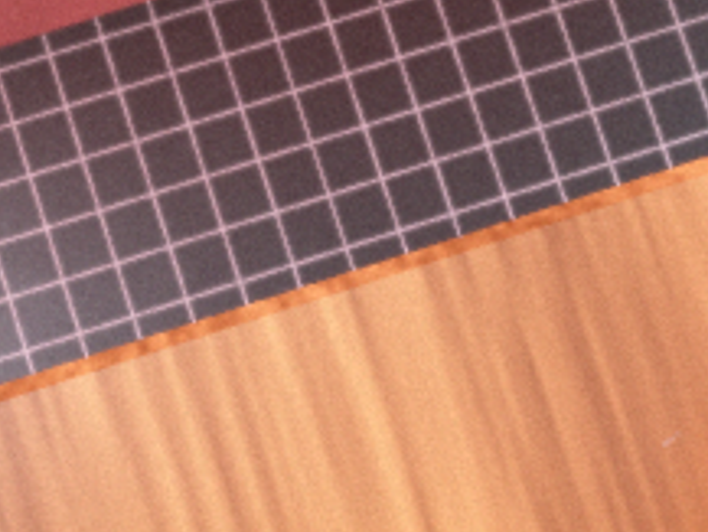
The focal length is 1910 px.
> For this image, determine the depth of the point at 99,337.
107.1 centimetres
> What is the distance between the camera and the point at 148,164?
108.6 centimetres
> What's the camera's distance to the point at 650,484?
20.7 centimetres
